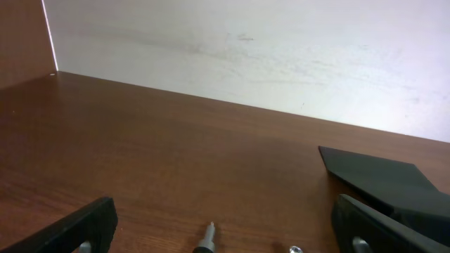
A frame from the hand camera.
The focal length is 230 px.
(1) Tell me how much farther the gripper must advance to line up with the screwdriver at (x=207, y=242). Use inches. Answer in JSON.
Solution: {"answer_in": 3.7}
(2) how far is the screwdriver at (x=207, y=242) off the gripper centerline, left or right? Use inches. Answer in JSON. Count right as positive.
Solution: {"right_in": -0.7}
